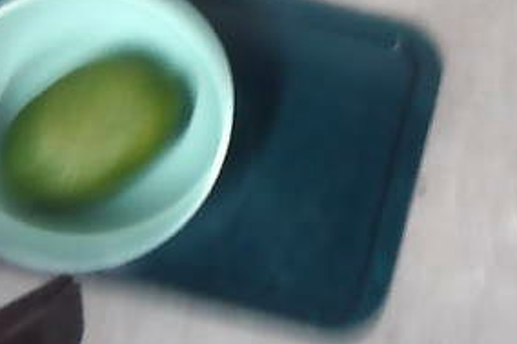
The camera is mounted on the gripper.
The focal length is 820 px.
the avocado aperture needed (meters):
0.050
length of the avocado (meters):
0.082
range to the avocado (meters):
0.345
